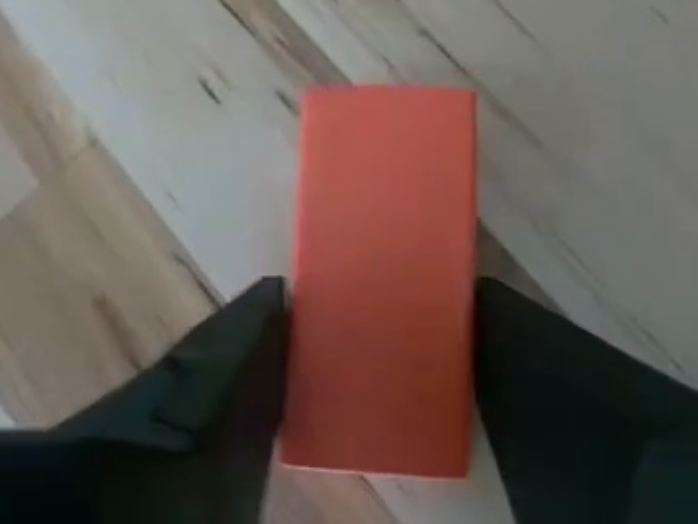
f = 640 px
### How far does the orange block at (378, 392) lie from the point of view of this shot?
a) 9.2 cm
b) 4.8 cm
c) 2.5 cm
a) 9.2 cm

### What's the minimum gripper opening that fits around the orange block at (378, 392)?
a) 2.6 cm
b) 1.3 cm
a) 2.6 cm

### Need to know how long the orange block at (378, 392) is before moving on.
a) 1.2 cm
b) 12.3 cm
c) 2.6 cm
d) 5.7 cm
d) 5.7 cm

